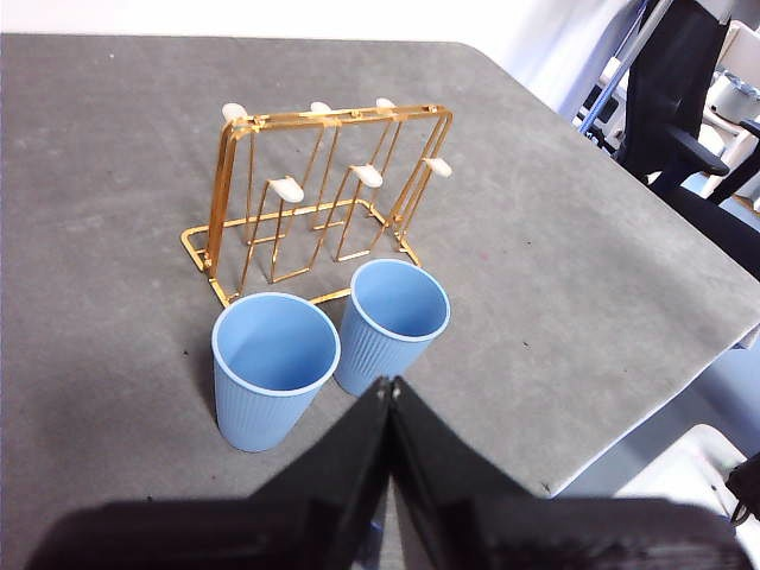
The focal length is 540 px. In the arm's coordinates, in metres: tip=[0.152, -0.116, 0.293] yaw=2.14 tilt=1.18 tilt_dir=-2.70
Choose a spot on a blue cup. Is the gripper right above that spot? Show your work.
Blue cup: pixel (276, 344)
Spot straight below the gripper: below the picture
Offset right in the picture ~ -0.020 m
Offset up in the picture ~ 0.186 m
Picture right, in the arm's axes = (cos(yaw), sin(yaw)) = (cos(2.14), sin(2.14)) = (-0.539, 0.842)
Picture up, in the arm's axes = (-sin(yaw), cos(yaw)) = (-0.842, -0.539)
Move = offset right * picture right + offset up * picture up = -0.020 * (-0.539, 0.842) + 0.186 * (-0.842, -0.539) = (-0.146, -0.117) m
Goal = tip + move = (0.152, -0.116) + (-0.146, -0.117) = (0.006, -0.233) m
Length of the move = sqrt((-0.146)**2 + (-0.117)**2) = 0.187 m
Lined up (within 0.02 m)? 0.187 >= 0.02, so no
